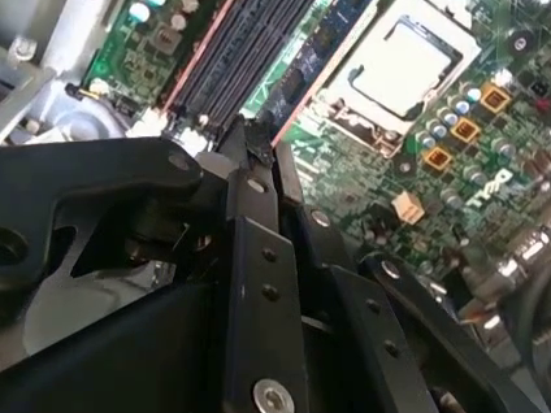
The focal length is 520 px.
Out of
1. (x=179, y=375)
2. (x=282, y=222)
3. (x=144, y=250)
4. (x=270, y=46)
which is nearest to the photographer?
(x=179, y=375)

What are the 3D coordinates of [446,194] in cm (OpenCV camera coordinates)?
(8.8, -0.7, 27.3)

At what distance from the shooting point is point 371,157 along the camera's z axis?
260 millimetres

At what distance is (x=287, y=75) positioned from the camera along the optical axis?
172mm

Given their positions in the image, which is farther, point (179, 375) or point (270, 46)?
point (270, 46)

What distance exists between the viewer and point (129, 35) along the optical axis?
8.59 inches

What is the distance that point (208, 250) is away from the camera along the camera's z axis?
0.105 metres

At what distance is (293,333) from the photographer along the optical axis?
0.078 metres

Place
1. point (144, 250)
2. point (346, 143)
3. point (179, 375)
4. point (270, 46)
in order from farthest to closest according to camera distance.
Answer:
point (346, 143) > point (270, 46) > point (144, 250) > point (179, 375)

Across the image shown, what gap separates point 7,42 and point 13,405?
0.227 meters

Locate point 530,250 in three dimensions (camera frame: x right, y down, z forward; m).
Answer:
(0.139, 0.023, 0.292)

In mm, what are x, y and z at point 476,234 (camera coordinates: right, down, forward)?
(110, 15, 291)

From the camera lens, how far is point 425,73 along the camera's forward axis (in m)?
0.231

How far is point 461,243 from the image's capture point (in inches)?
11.58

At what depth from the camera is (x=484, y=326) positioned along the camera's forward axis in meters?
0.283

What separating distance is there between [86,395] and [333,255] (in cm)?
6.7

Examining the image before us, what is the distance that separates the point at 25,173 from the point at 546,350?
219mm

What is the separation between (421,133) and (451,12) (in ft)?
0.188

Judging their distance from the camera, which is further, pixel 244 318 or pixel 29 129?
pixel 29 129

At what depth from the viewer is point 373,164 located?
26.2 cm

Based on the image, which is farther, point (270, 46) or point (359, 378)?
point (270, 46)

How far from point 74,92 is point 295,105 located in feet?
0.406
